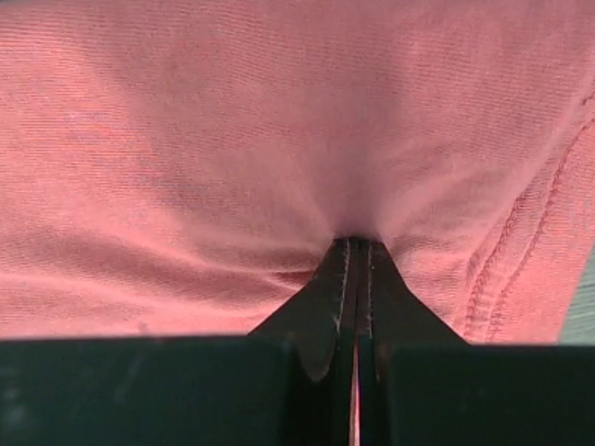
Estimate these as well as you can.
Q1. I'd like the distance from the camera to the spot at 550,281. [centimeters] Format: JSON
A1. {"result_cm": 15.2}

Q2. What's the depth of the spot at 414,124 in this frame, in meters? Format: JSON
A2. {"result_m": 0.120}

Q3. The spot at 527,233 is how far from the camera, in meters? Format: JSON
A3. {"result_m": 0.141}

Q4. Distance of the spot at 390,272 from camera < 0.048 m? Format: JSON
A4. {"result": false}

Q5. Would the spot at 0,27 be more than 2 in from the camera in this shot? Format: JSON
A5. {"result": true}

